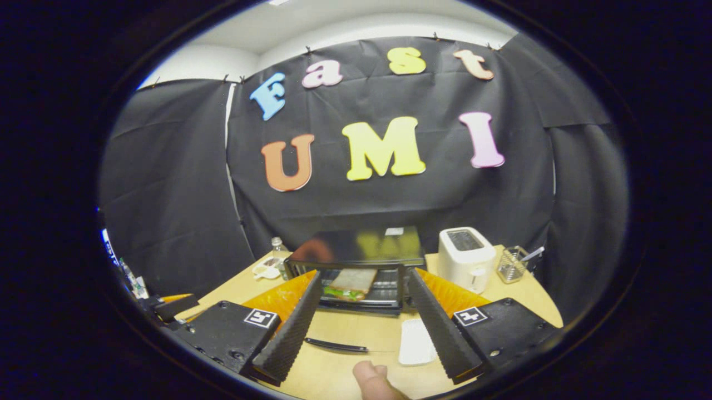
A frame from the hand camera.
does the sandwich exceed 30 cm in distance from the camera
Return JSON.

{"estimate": true}

